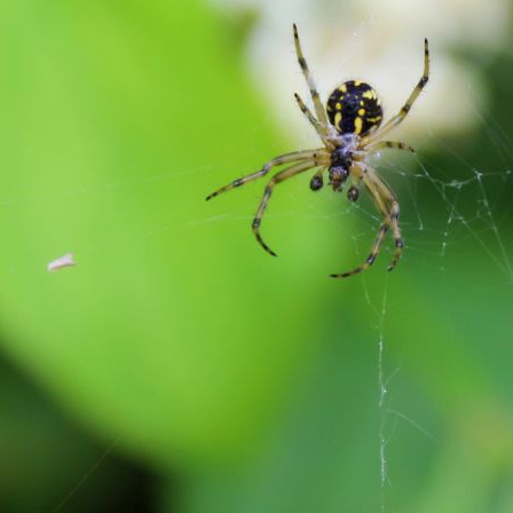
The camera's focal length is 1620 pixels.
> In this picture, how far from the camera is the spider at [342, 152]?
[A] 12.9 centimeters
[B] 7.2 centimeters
[A] 12.9 centimeters
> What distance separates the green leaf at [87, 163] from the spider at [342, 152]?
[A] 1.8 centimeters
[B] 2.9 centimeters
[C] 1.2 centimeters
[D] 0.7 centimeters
[B] 2.9 centimeters
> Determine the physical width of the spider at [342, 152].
1.5 centimeters
